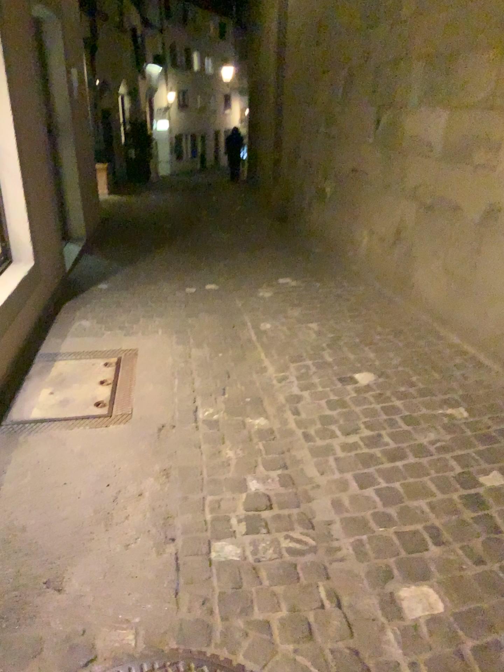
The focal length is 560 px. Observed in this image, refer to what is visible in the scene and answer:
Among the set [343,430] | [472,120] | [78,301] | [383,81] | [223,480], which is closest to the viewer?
[223,480]

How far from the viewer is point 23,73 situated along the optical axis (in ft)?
10.9

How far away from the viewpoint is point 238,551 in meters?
1.79

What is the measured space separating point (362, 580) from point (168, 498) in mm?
736

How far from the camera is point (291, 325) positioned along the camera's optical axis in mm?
3658

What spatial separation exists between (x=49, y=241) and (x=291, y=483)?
2622 mm

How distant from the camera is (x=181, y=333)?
3.52 meters

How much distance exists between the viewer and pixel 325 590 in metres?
1.65

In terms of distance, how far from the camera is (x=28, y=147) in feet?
11.4

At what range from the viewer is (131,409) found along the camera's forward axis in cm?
260

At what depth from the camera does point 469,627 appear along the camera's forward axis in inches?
60.0

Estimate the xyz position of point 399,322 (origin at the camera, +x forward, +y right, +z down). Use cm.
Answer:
(360, 96, -4)

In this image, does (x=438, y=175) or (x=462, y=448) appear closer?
(x=462, y=448)

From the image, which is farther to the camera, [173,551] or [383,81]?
[383,81]

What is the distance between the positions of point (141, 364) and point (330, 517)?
149 cm

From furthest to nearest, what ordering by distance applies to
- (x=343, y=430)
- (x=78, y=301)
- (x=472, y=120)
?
(x=78, y=301)
(x=472, y=120)
(x=343, y=430)

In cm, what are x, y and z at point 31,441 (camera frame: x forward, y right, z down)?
(235, -93, 47)

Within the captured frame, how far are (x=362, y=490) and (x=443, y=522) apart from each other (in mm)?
304

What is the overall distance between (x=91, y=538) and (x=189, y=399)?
3.21 feet

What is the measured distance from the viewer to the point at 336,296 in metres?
4.15

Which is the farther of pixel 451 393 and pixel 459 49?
pixel 459 49

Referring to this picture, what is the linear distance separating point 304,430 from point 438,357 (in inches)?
41.4

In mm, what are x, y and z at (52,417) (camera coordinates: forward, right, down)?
(2521, -900, 403)
